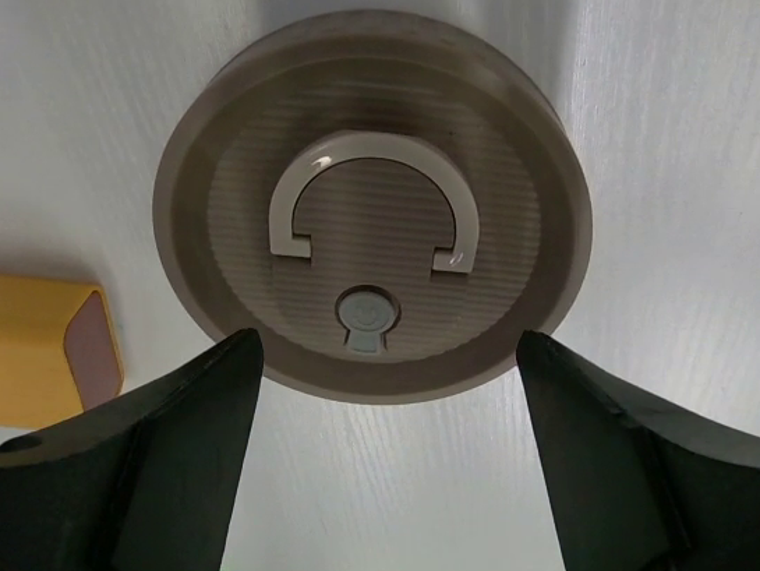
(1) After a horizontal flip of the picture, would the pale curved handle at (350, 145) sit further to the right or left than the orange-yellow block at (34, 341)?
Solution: left
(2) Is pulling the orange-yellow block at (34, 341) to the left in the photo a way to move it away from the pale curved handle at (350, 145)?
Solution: yes
